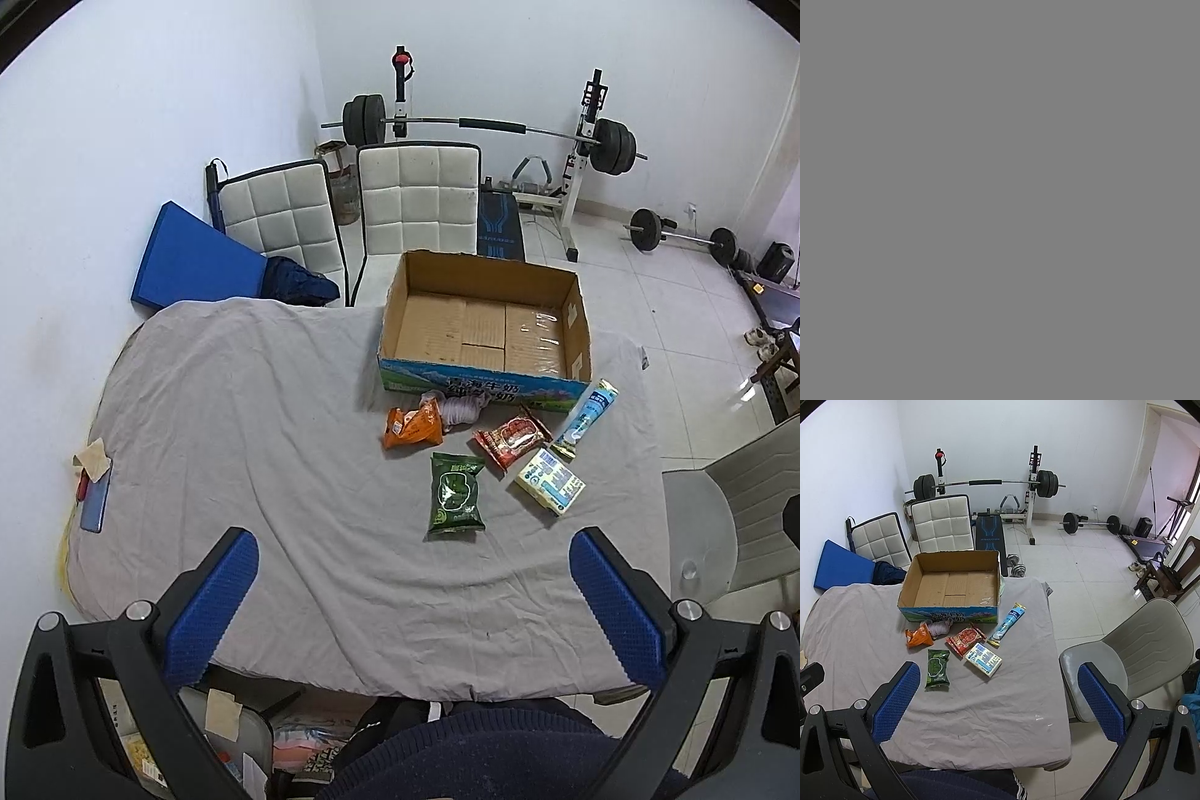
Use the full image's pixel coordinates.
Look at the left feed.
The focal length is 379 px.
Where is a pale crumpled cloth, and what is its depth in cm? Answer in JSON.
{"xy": [461, 406], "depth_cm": 56.7}
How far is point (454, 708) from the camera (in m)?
0.39
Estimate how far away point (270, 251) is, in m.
1.00
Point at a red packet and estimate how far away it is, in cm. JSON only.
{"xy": [513, 437], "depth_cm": 55.8}
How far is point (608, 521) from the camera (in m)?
0.51
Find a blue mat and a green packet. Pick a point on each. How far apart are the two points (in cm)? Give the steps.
Blue mat: at (196, 262), depth ≈ 74.3 cm
Green packet: at (454, 496), depth ≈ 50.6 cm
Offset in the image plane ≈ 75.0 cm
Depth offset = 74.3 - 50.6 = 23.7 cm
Total distance = √(offset in the image plane² + depth offset²) = √(75.0² + 23.7²) = 78.7 cm
